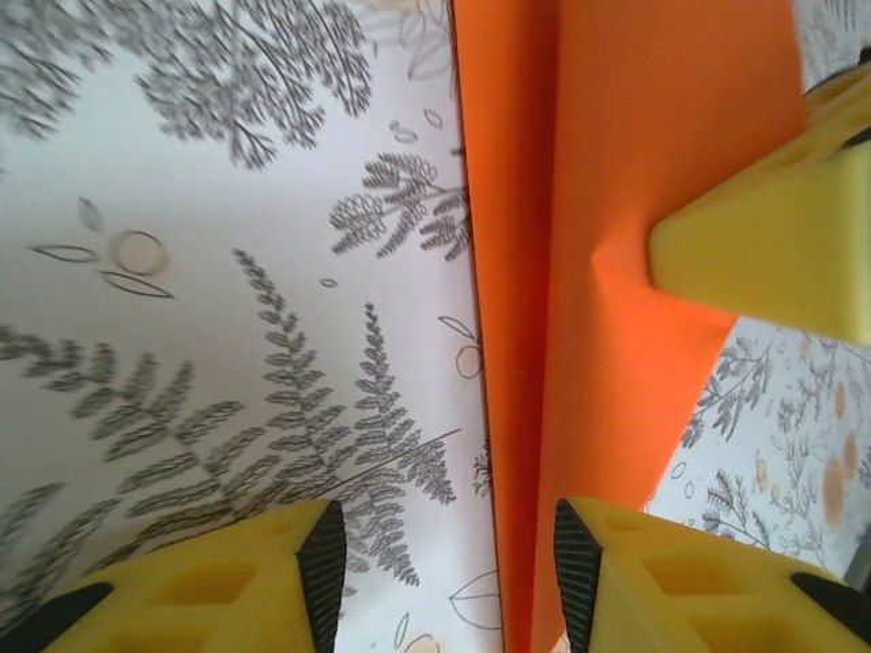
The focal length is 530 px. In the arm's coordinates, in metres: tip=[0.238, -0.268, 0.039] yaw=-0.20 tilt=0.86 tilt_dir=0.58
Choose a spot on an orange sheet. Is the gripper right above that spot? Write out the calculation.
Orange sheet: pixel (678, 91)
Going straight down, the gripper lands at: (382, 501)
Gap right in the image ≈ 0.040 m
Gap up in the image ≈ 0.083 m
Image right, in the arm's axes = (cos(yaw), sin(yaw)) = (cos(-0.20), sin(-0.20)) = (0.980, -0.199)
Image up, in the arm's axes = (-sin(yaw), cos(yaw)) = (0.199, 0.980)
Move = gap right * image right + gap up * image up = 0.040 * (0.980, -0.199) + 0.083 * (0.199, 0.980) = (0.056, 0.073) m
Goal = tip + move = (0.238, -0.268) + (0.056, 0.073) = (0.294, -0.195) m
Distance to move = sqrt(0.056^2 + 0.073^2) = 0.092 m
Lined up (within 0.02 m)? 0.092 >= 0.02, so no
